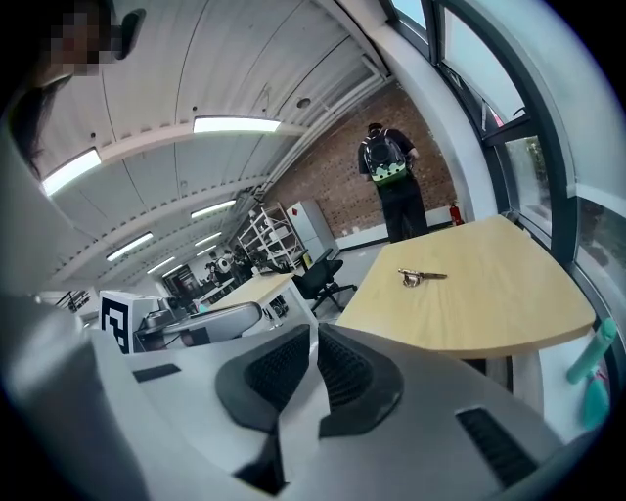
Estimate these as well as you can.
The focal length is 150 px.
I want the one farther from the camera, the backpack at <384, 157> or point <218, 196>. point <218, 196>
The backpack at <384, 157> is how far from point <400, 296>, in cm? 114.9 cm
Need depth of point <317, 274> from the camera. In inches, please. 67.1 in
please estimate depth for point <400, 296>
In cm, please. 39.3 cm
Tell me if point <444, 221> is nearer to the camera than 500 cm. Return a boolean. true
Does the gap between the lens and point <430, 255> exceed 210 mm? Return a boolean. true
